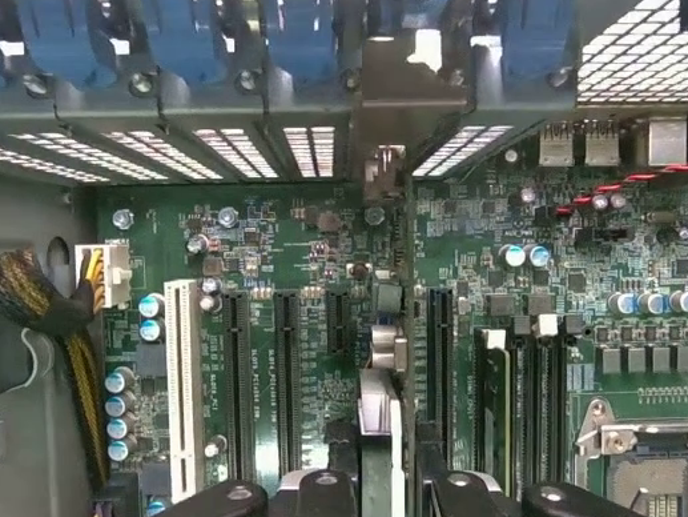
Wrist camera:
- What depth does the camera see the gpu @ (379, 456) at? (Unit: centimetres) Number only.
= 12.7
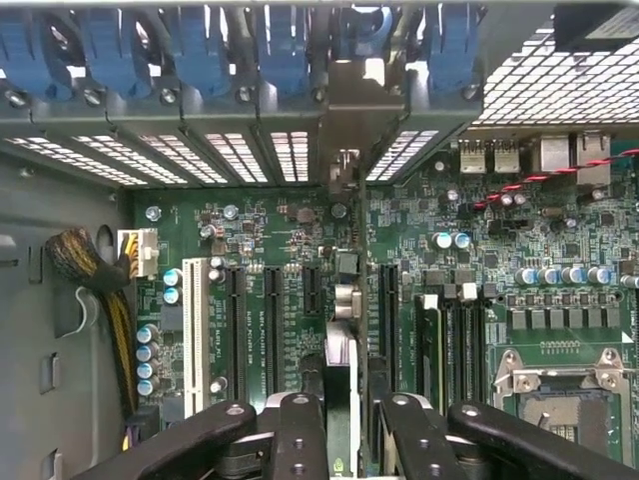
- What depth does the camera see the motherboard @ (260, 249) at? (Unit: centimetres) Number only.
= 21.2
